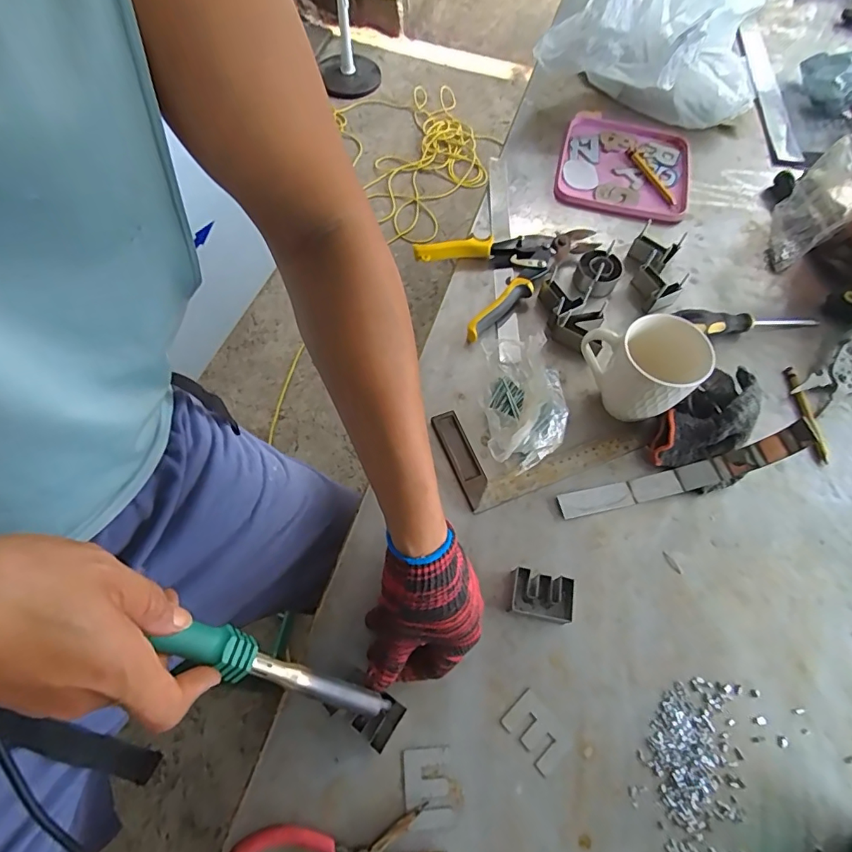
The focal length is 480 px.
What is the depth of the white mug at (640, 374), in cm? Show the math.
Edges: (596, 385), (710, 340)
Real size across the view ≈ 12.9 cm
Size in the image = √((710 - 596)² + (385 - 340)²) = 123 px
Depth = focal length · real size / size in the image = 480 · 12.9 / 123 = 50.3 cm
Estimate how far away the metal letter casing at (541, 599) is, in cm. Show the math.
Edges: (511, 589), (573, 603)
Real size across the view ≈ 5.8 cm
Size in the image = √((573 - 511)² + (603 - 589)²) = 64 px
Depth = focal length · real size / size in the image = 480 · 5.8 / 64 = 43.5 cm
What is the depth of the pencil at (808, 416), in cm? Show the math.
Edges: (786, 368), (827, 463)
Real size across the view ≈ 11.7 cm
Size in the image = √((827 - 786)² + (463 - 368)²) = 103 px
Depth = focal length · real size / size in the image = 480 · 11.7 / 103 = 54.5 cm
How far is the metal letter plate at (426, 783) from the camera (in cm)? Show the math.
Edges: (425, 747), (434, 830)
Real size across the view ≈ 6.7 cm
Size in the image = √((434 - 425)² + (830 - 747)²) = 83 px
Depth = focal length · real size / size in the image = 480 · 6.7 / 83 = 38.7 cm
